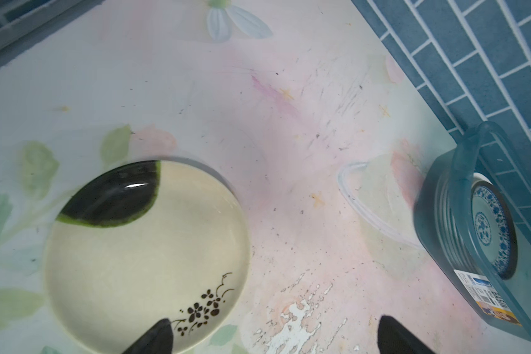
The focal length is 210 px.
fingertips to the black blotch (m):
0.165
